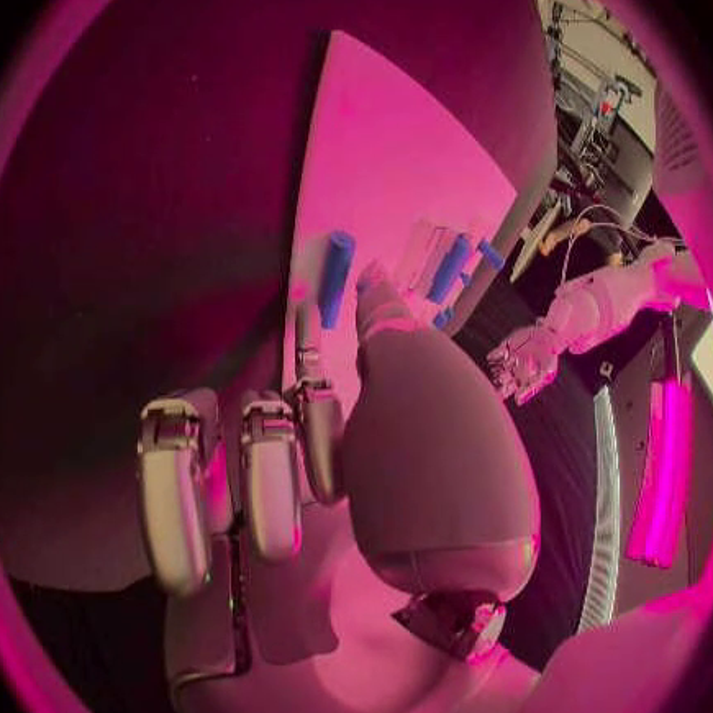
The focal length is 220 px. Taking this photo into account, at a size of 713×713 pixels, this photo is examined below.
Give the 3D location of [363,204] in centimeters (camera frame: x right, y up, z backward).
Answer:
(0.4, 7.1, -11.7)

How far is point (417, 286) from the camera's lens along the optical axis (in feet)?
0.694

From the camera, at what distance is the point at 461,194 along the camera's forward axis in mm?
176

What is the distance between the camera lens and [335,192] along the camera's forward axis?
0.101 m

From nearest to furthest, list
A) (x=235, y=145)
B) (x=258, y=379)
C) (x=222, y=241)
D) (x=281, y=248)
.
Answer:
1. (x=235, y=145)
2. (x=222, y=241)
3. (x=281, y=248)
4. (x=258, y=379)

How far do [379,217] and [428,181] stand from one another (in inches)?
1.91

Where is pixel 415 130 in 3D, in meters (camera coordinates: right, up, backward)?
(0.035, 0.108, -0.103)

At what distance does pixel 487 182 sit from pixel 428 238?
0.397 feet

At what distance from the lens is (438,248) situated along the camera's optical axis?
0.606ft

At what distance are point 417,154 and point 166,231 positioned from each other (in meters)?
0.140

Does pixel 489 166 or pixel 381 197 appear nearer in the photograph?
pixel 381 197

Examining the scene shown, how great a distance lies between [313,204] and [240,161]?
0.039 metres

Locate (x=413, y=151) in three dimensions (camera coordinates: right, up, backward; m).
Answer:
(0.036, 0.102, -0.113)

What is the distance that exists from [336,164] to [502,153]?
0.220 meters

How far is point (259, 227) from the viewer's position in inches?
3.57

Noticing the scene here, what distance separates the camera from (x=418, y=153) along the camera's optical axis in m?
0.117

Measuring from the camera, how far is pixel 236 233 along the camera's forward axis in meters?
0.085

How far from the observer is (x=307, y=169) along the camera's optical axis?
0.279 ft

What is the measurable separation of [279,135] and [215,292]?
2.55 inches

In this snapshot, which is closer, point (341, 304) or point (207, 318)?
point (207, 318)

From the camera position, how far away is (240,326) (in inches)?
4.60

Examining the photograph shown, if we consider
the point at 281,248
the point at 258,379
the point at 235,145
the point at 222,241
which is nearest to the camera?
the point at 235,145
